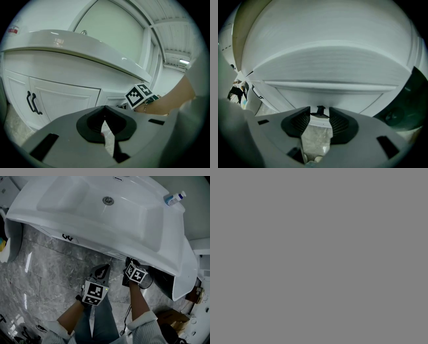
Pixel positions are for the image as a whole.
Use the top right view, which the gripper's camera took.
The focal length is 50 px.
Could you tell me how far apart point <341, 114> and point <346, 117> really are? 10 millimetres
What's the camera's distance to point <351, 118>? 48 millimetres
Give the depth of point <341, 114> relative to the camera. 60 millimetres
